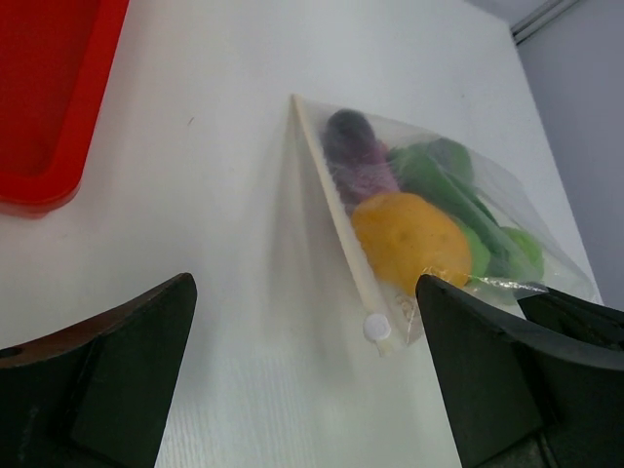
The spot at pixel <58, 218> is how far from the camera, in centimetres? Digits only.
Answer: 23.7
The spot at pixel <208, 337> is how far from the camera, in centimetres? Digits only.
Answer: 26.4
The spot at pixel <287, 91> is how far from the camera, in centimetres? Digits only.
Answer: 37.1
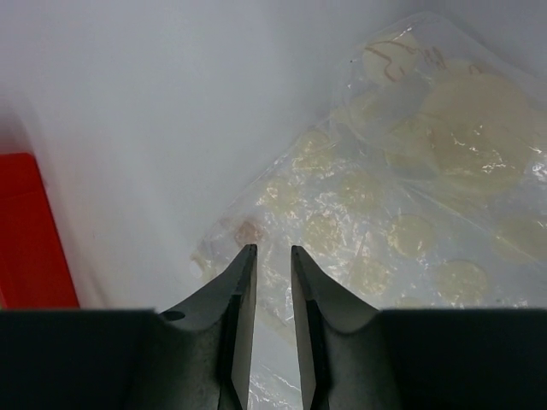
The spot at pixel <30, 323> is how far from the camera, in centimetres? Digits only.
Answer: 3.4
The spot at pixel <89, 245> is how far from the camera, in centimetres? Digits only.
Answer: 38.0
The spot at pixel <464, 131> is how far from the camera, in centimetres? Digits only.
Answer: 18.1
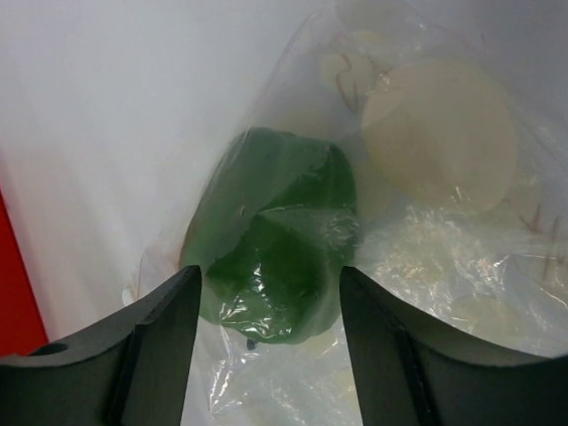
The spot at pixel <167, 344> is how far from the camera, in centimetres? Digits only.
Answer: 10.1
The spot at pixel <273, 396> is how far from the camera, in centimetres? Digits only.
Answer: 25.9
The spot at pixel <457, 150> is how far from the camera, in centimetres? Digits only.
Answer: 16.3
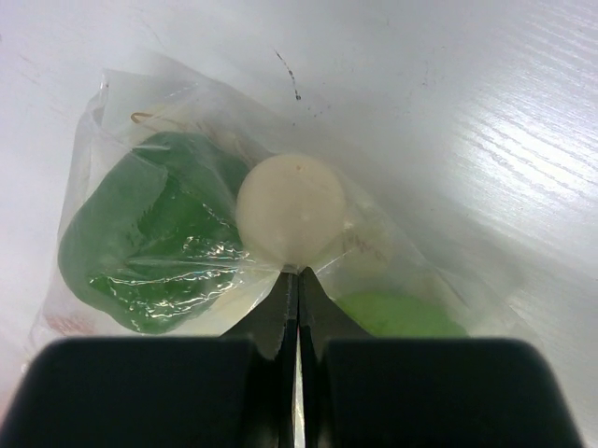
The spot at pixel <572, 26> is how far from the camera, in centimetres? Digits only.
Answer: 12.9
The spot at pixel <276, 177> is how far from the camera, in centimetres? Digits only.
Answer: 16.2
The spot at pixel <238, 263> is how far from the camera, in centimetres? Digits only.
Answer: 16.6
